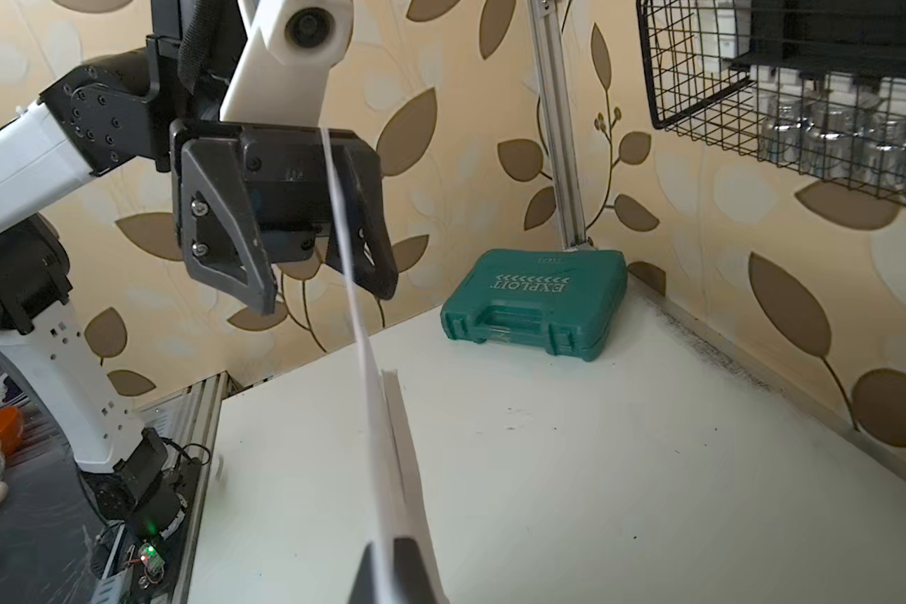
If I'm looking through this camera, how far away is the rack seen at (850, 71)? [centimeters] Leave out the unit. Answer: 20.4
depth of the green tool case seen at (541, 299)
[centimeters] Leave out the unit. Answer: 68.6
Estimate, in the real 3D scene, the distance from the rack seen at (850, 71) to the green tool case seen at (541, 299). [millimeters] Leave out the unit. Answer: 492
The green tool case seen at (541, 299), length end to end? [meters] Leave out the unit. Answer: 0.240
